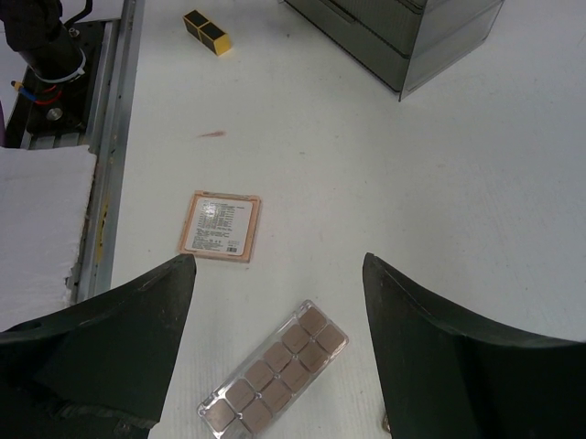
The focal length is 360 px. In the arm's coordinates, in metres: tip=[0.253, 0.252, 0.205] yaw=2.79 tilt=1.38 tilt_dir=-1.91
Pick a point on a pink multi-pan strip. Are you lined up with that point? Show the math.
Pink multi-pan strip: at (275, 370)
Spot straight below the gripper: (290, 341)
Offset right in the picture ~ -0.012 m
Offset up in the picture ~ -0.023 m
Picture right, in the arm's axes = (cos(yaw), sin(yaw)) = (cos(2.79), sin(2.79)) = (-0.939, 0.344)
Picture up, in the arm's axes = (-sin(yaw), cos(yaw)) = (-0.344, -0.939)
Move = offset right * picture right + offset up * picture up = -0.012 * (-0.939, 0.344) + (-0.023) * (-0.344, -0.939) = (0.019, 0.017) m
Target = tip + move = (0.253, 0.252) + (0.019, 0.017) = (0.272, 0.269) m
Distance to move = sqrt(0.019**2 + 0.017**2) = 0.025 m
Lined up (within 0.02 m)? 0.025 >= 0.02, so no
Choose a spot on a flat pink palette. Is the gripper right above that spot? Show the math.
Flat pink palette: at (220, 226)
Spot straight below the gripper: (290, 341)
Offset right in the picture ~ -0.071 m
Offset up in the picture ~ 0.110 m
Picture right, in the arm's axes = (cos(yaw), sin(yaw)) = (cos(2.79), sin(2.79)) = (-0.939, 0.344)
Picture up, in the arm's axes = (-sin(yaw), cos(yaw)) = (-0.344, -0.939)
Move = offset right * picture right + offset up * picture up = -0.071 * (-0.939, 0.344) + 0.110 * (-0.344, -0.939) = (0.029, -0.128) m
Target = tip + move = (0.253, 0.252) + (0.029, -0.128) = (0.282, 0.124) m
Distance to move = sqrt(0.029**2 + (-0.128)**2) = 0.131 m
Lined up (within 0.02 m)? 0.131 >= 0.02, so no
